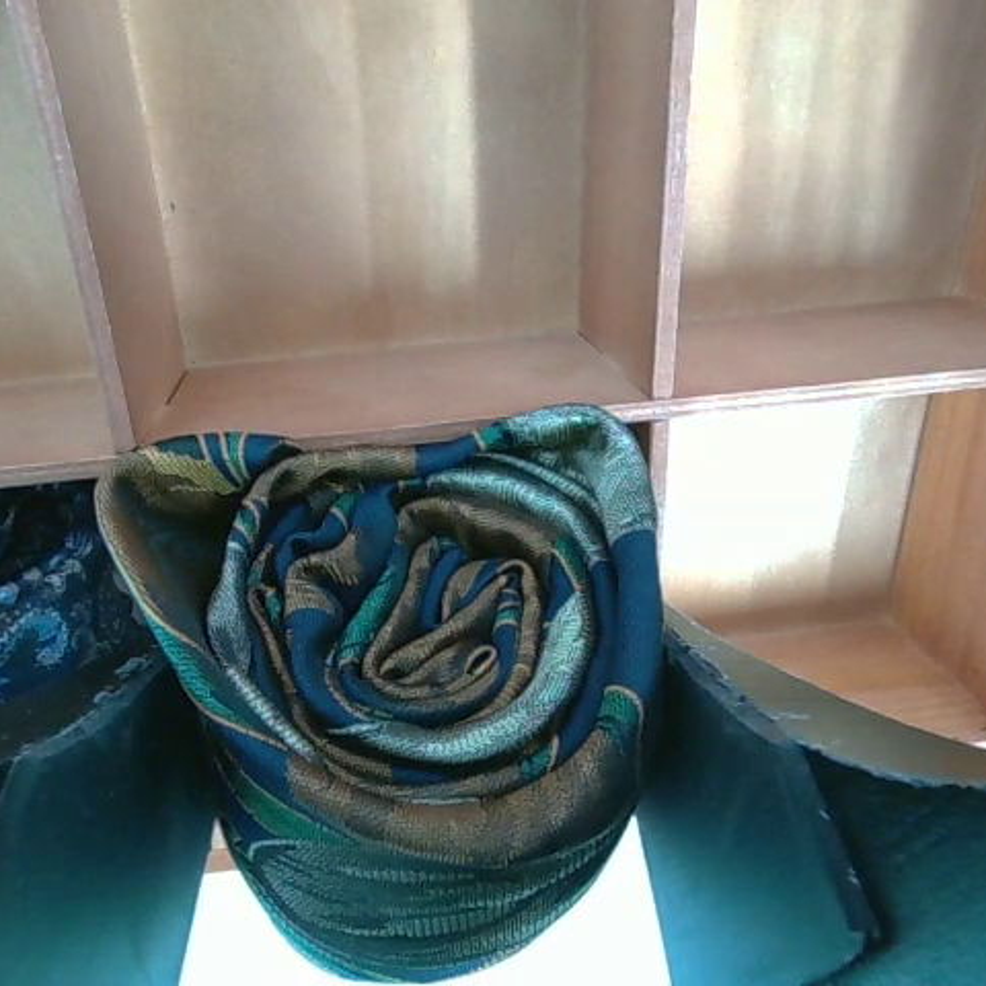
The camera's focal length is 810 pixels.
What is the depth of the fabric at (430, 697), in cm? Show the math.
Physical size ≈ 5.6 cm
Edge pixels: (205, 716), (655, 680)
Size in pixels = √((655 - 205)² + (716 - 680)²) = 451 px
Distance = focal length × physical size / size in pixels = 810 × 5.6 / 451 = 10.1 cm
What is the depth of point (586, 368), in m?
0.145
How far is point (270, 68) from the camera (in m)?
0.141
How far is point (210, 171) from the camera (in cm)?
14.7
